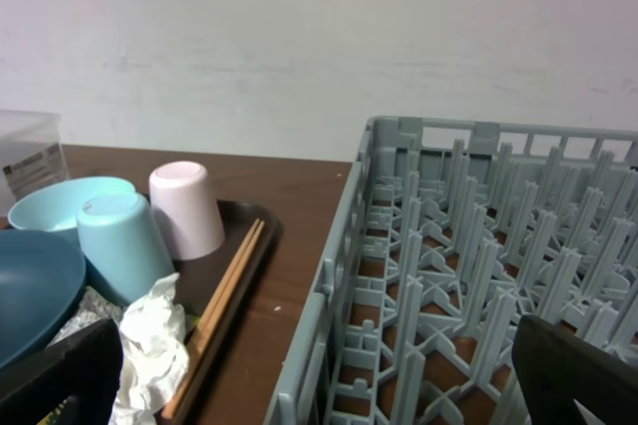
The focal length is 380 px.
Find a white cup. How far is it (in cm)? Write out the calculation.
Pixel: (182, 195)
Endpoints: (171, 163), (200, 257)
Apparent size = sqrt((200 - 171)^2 + (257 - 163)^2) = 98 px
Physical size: about 9.9 cm
Depth = focal length * physical size / apparent size = 380 * 9.9 / 98 = 38.4 cm
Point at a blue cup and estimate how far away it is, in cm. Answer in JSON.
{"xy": [122, 241], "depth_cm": 30.4}
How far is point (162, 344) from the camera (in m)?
0.267
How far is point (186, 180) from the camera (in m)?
0.363
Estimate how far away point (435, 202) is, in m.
0.465
